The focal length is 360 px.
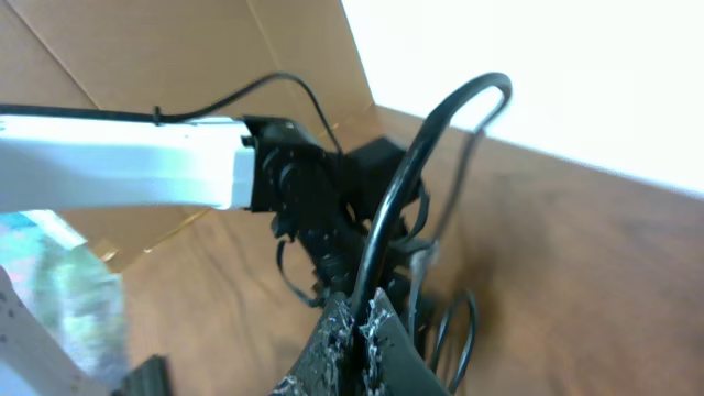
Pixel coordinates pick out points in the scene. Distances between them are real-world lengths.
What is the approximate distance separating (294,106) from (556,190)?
660mm

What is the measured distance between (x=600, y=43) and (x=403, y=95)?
0.507 m

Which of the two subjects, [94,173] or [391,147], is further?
[391,147]

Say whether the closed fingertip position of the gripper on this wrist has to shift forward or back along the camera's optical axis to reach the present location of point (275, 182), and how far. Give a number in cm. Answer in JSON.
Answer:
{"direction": "forward", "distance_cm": 15.6}

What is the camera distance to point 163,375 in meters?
0.555

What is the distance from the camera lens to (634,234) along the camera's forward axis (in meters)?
0.474

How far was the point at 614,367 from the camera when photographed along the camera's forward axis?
370mm

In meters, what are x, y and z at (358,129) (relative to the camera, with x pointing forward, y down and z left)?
(0.994, -0.187, -0.025)

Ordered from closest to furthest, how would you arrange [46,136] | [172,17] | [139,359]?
1. [46,136]
2. [139,359]
3. [172,17]

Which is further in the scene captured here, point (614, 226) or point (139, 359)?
point (139, 359)

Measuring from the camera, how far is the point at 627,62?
463 millimetres

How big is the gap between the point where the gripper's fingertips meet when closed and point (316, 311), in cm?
49.1

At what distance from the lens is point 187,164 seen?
223mm

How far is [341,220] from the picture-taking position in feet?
1.011

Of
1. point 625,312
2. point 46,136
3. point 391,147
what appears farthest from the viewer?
point 625,312

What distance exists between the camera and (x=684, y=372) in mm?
348

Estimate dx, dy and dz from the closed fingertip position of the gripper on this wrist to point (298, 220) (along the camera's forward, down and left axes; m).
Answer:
(0.181, -0.016, 0.039)

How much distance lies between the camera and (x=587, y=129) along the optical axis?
0.564 m

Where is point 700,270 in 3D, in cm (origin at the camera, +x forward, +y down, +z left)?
(41.3, 8.6, -40.9)

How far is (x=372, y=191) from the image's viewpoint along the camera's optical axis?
12.31 inches

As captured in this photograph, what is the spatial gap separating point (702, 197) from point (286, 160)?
574mm

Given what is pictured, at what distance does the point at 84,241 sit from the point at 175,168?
78.6 centimetres

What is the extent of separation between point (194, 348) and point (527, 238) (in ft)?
1.844

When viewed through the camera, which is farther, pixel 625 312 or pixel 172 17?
pixel 172 17

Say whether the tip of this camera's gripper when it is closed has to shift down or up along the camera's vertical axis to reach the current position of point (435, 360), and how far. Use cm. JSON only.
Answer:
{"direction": "down", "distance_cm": 16.4}

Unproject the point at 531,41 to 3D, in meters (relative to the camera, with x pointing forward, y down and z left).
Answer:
(0.556, -0.244, -0.287)

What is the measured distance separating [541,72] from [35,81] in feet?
3.020
